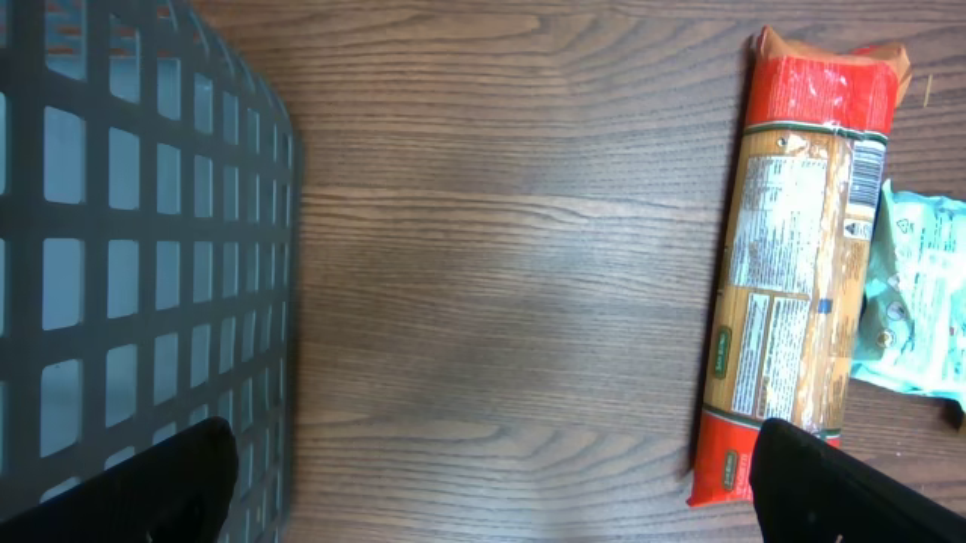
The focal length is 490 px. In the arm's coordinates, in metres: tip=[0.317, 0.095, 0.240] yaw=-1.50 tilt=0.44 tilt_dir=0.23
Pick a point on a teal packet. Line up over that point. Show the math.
Teal packet: pixel (910, 346)
Where the gripper would land: (509, 315)
Error right in the image ≈ 0.242 m
Error up in the image ≈ -0.010 m
Image right, in the arm's axes = (cos(yaw), sin(yaw)) = (cos(-1.50), sin(-1.50)) = (0.071, -0.997)
Image up, in the arm's axes = (-sin(yaw), cos(yaw)) = (0.997, 0.071)
Move = error right × image right + error up × image up = 0.242 × (0.071, -0.997) + (-0.010) × (0.997, 0.071) = (0.007, -0.242) m
Target = tip + move = (0.317, 0.095) + (0.007, -0.242) = (0.324, -0.147) m
Length of the move = √(0.007² + (-0.242)²) = 0.242 m
Already lined up (within 0.02 m)? 0.242 ≥ 0.02, so no
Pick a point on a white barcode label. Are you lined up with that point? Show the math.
White barcode label: pixel (870, 150)
Where the gripper would land: (509, 315)
Error right in the image ≈ 0.213 m
Error up in the image ≈ 0.106 m
Image right, in the arm's axes = (cos(yaw), sin(yaw)) = (cos(-1.50), sin(-1.50)) = (0.071, -0.997)
Image up, in the arm's axes = (-sin(yaw), cos(yaw)) = (0.997, 0.071)
Move = error right × image right + error up × image up = 0.213 × (0.071, -0.997) + 0.106 × (0.997, 0.071) = (0.121, -0.205) m
Target = tip + move = (0.317, 0.095) + (0.121, -0.205) = (0.438, -0.110) m
Length of the move = √(0.121² + (-0.205)²) = 0.238 m
Lined up (within 0.02 m)? 0.238 ≥ 0.02, so no
